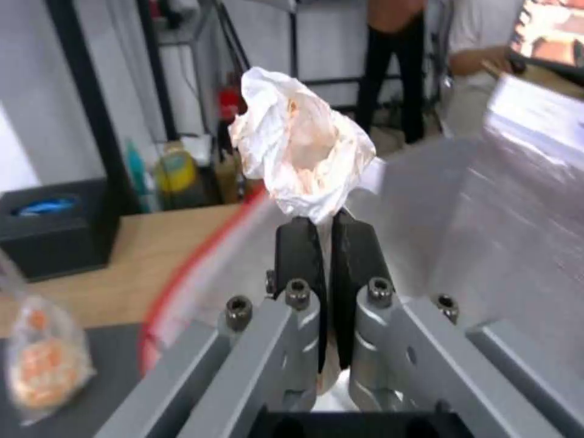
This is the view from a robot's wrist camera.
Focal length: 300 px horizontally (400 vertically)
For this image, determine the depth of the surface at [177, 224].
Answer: 68.2 centimeters
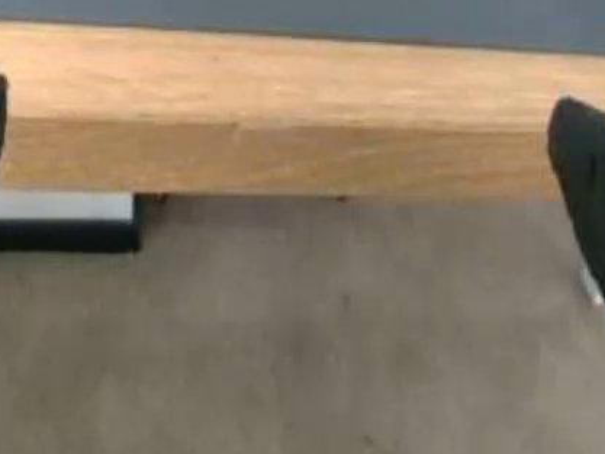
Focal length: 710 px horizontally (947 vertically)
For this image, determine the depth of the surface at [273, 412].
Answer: 109.3 centimeters
